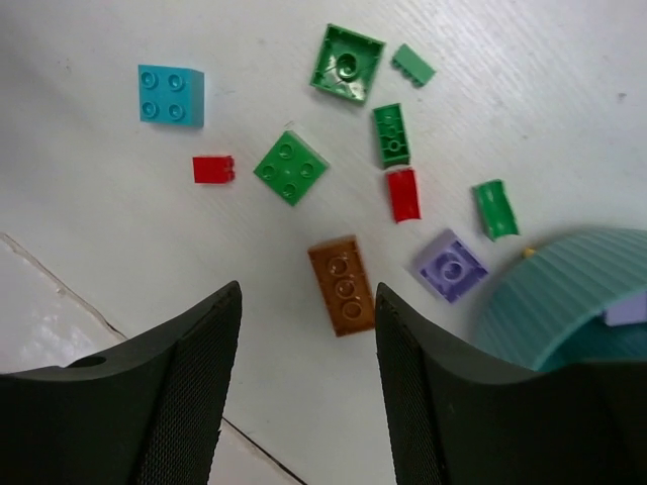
**Question:** Which vertical rule-of-thirds line is the blue brick at pixel (172, 91) nearer to: right or left?
**Answer:** left

**Question:** In a Cartesian frame with y pointing up over the image, would subtracting the y of the green brick at pixel (290, 169) from the y of the lilac brick at pixel (448, 268) give a positive or negative number?
**Answer:** negative

**Question:** Suppose a gust pushed the lilac brick at pixel (448, 268) rightward in the camera's view. Would that bring it nearer to the green brick at pixel (290, 169) side to side?
**Answer:** no

**Question:** If this photo were printed on clear film and viewed from the front, would the blue brick at pixel (172, 91) be on the left or right of the lilac brick at pixel (448, 268)?
**Answer:** left

**Question:** If the photo were rotated a quarter turn counterclockwise, would the teal divided bowl at pixel (540, 322) end up nearer the top or bottom?
**Answer:** top

